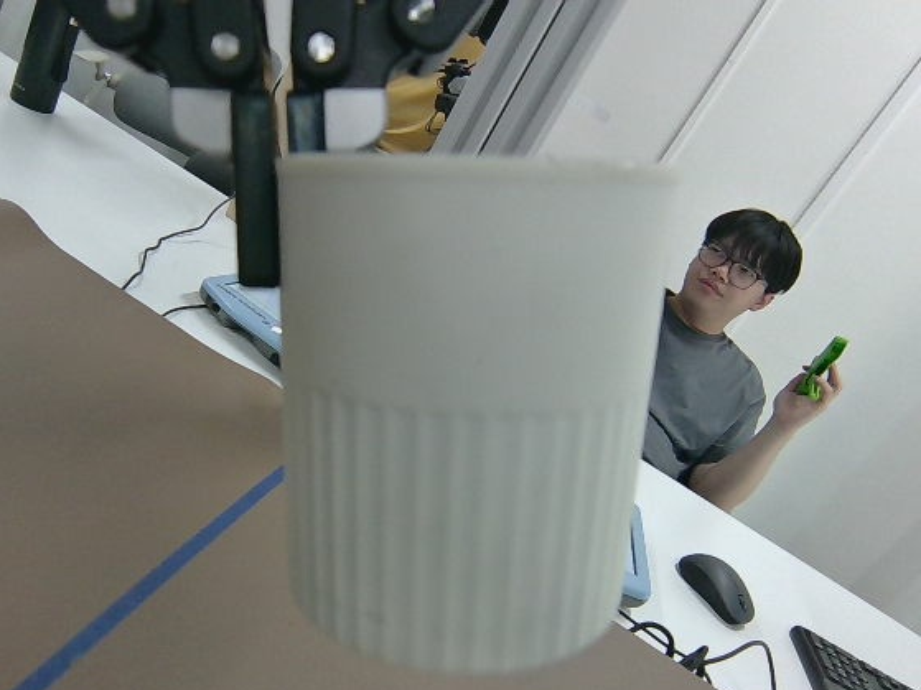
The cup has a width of three inches.
